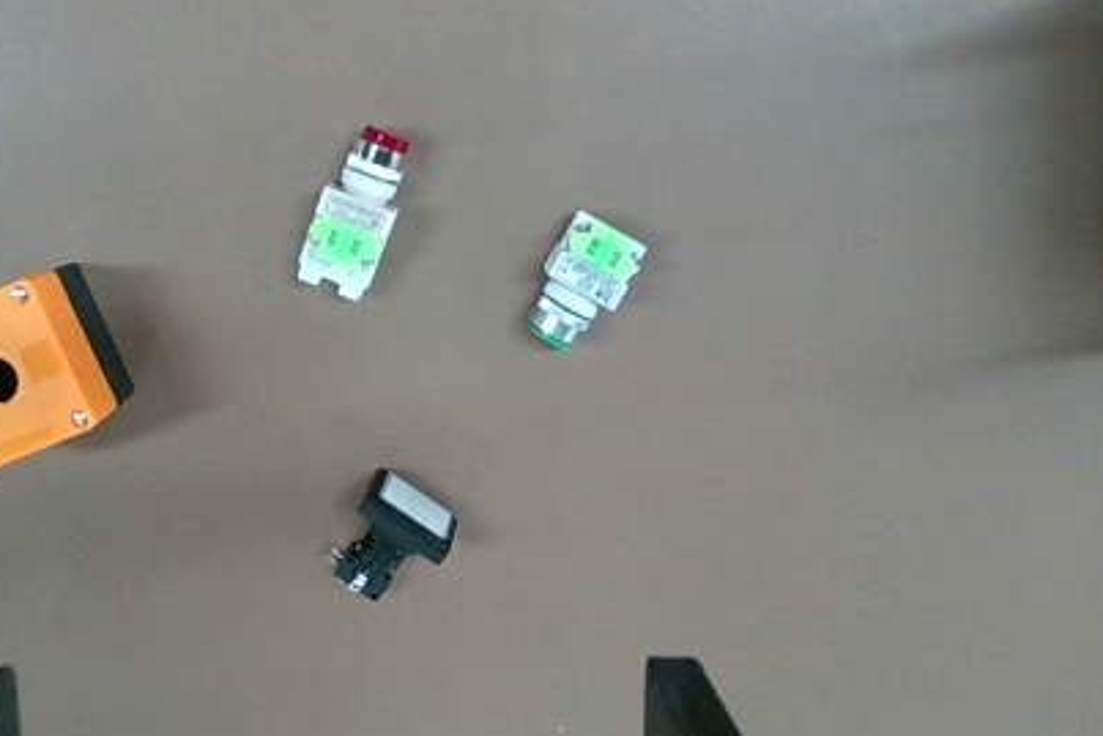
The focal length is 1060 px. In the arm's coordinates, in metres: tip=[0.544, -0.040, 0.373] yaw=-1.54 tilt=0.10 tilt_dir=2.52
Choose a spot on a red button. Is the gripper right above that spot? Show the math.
Red button: pixel (359, 206)
Spot straight below the gripper: (429, 283)
Offset right in the image ~ -0.032 m
Offset up in the image ~ 0.043 m
Image right, in the arm's axes = (cos(yaw), sin(yaw)) = (cos(-1.54), sin(-1.54)) = (0.031, -1.000)
Image up, in the arm's axes = (-sin(yaw), cos(yaw)) = (1.000, 0.031)
Move = offset right * image right + offset up * image up = -0.032 * (0.031, -1.000) + 0.043 * (1.000, 0.031) = (0.042, 0.033) m
Target = tip + move = (0.544, -0.040) + (0.042, 0.033) = (0.586, -0.007) m
Distance to move = sqrt(0.042**2 + 0.033**2) = 0.053 m
Lined up (within 0.02 m)? 0.053 >= 0.02, so no
